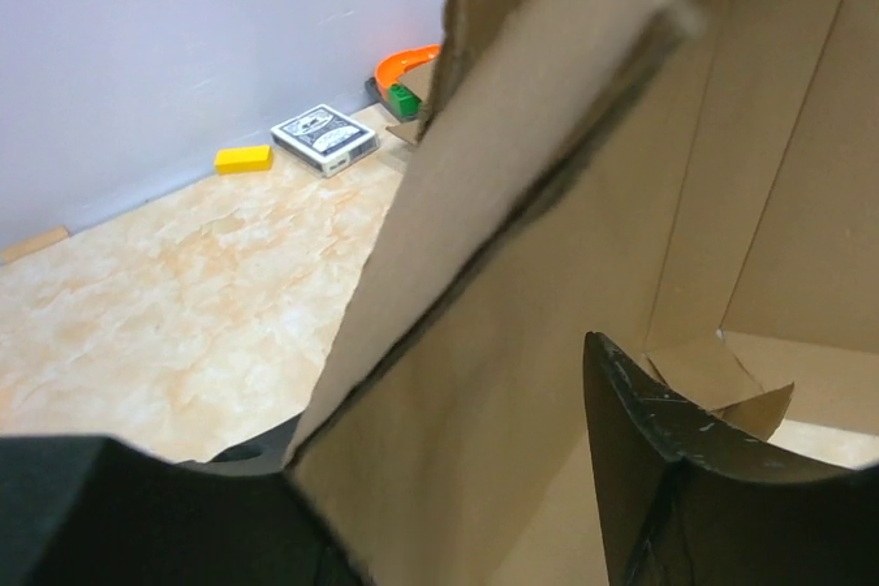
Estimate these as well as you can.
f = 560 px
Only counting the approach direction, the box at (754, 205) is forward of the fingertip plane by 0.141 metres.
